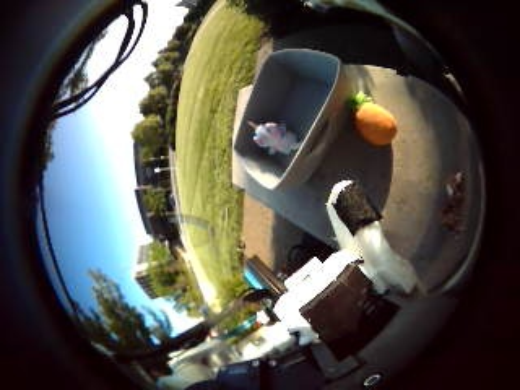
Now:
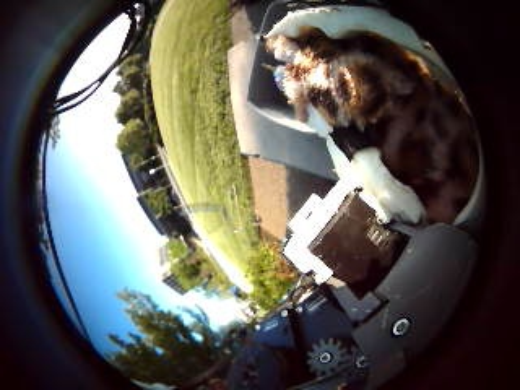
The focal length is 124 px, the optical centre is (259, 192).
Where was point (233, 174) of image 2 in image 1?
[228, 197]
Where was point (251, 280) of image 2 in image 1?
[221, 302]
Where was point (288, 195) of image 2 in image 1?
[273, 230]
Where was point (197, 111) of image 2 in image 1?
[211, 130]
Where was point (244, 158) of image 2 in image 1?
hidden
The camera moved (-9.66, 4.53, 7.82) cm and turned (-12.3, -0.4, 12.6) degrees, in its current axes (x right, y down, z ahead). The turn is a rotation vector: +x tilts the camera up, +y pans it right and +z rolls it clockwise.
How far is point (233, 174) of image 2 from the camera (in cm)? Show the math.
In image 1: (228, 197)
Lens distortion: small
Corrected for the turn = (228, 197) rotated by (12.3, 0.4, -12.6) degrees = (228, 177)
Disparity in x = 228 - 233 = -5 px, too small to triangulate
Depth by eye ≈ 198.9 cm
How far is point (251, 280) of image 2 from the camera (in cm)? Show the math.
In image 1: (221, 302)
Lens distortion: too large to triangulate
Depth by eye ≈ 174.8 cm
